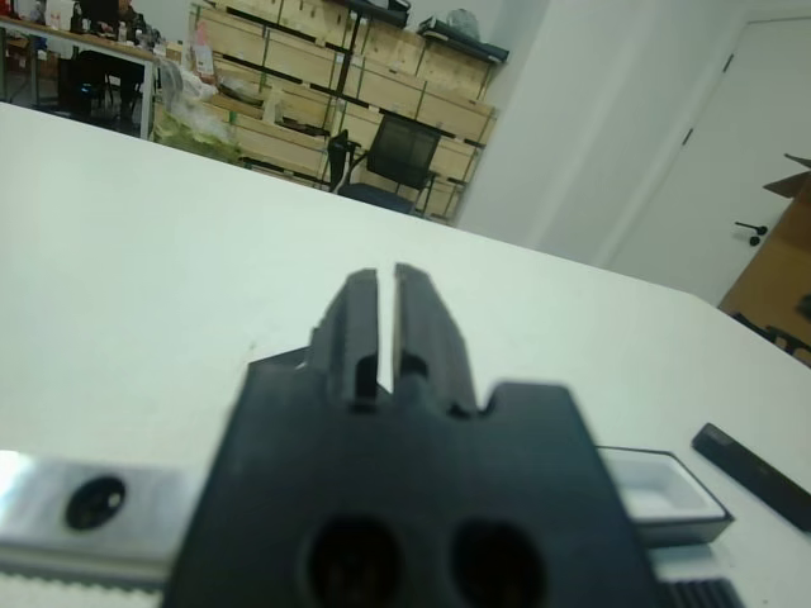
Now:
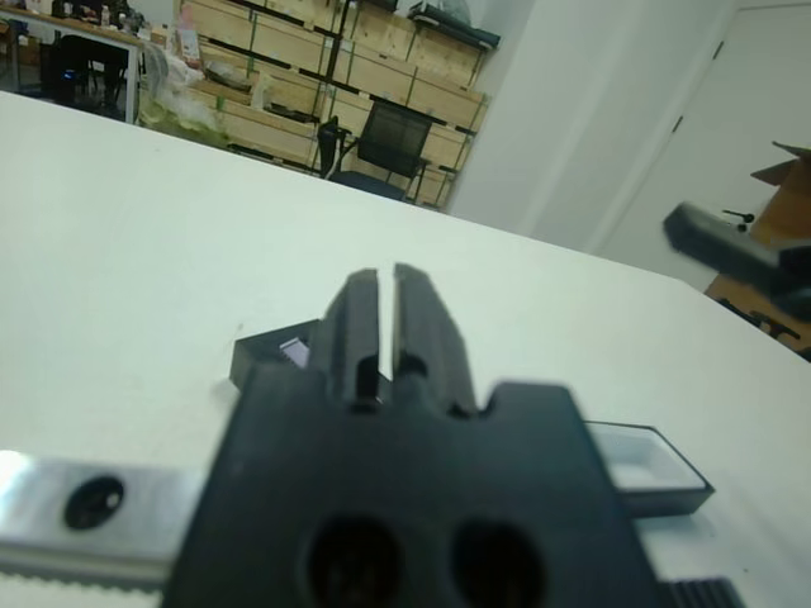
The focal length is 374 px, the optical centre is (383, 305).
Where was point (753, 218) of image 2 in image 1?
[766, 230]
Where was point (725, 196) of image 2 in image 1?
[736, 210]
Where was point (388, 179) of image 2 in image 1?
[397, 191]
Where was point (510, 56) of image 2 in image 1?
[518, 70]
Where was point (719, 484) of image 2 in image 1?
[738, 511]
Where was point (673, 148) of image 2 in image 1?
[683, 160]
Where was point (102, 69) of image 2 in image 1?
[118, 83]
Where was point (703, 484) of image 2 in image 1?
[723, 513]
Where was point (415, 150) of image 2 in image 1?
[423, 162]
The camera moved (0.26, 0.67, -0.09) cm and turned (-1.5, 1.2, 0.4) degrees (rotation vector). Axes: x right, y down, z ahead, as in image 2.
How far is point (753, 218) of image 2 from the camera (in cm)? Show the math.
In image 1: (766, 230)
Lens distortion: too large to triangulate
Depth ~ 197.8 cm
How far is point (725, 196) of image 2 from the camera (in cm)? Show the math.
In image 1: (736, 210)
Lens distortion: small
With the camera's turn undone = (736, 210) rotated by (1.5, -1.2, -0.4) degrees = (723, 199)
Parallax in y = 199 - 196 = 3 px, too small to triangulate
Depth ~ 215.5 cm
